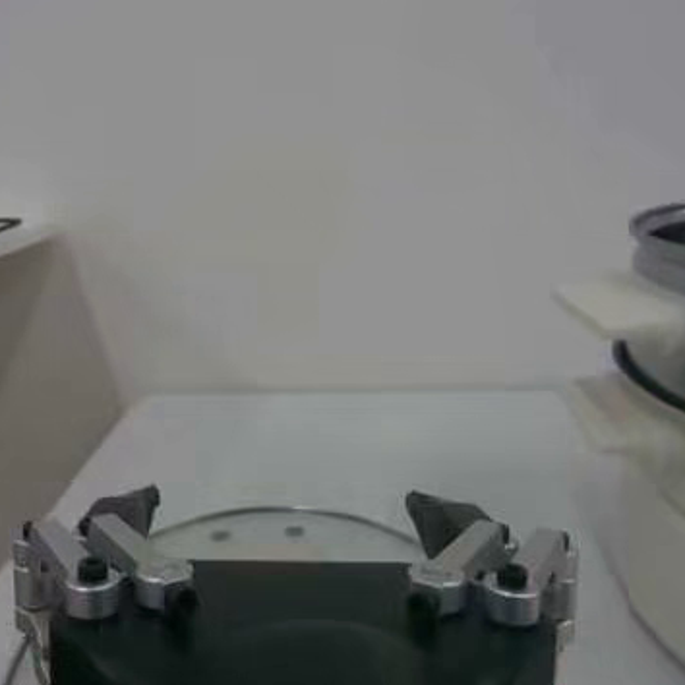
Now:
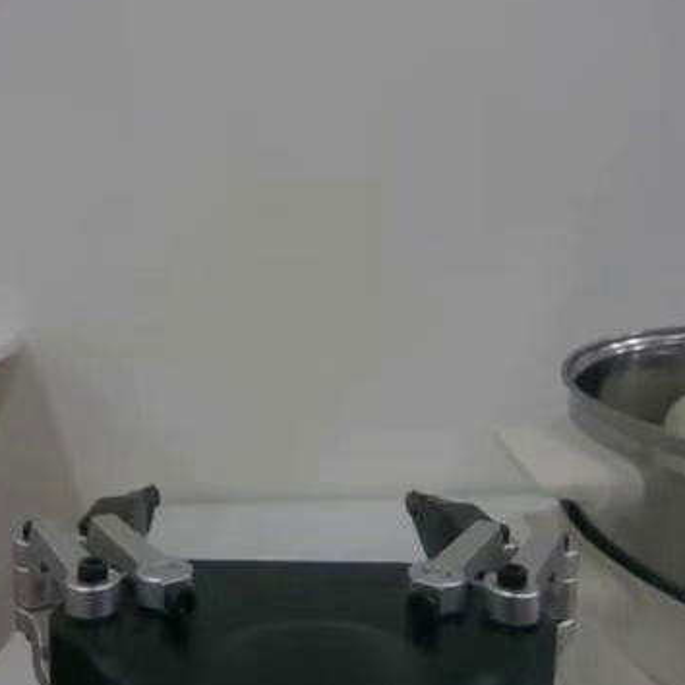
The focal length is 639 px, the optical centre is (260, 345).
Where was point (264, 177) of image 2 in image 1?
[308, 50]
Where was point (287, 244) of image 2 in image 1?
[330, 125]
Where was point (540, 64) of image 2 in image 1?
out of view
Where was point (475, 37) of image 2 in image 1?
out of view
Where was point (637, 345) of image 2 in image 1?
out of view
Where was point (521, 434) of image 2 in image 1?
[583, 288]
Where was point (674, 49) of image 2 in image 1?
out of view
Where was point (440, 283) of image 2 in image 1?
[490, 167]
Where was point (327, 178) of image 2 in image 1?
[375, 52]
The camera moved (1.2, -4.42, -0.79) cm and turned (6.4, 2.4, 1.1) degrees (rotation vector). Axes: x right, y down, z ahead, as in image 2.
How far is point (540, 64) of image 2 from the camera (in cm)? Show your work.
In image 1: out of view, so can't triangulate
Estimated depth ≈ 62.0 cm
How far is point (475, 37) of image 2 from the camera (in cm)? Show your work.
In image 1: out of view, so can't triangulate
Estimated depth ≈ 62.1 cm
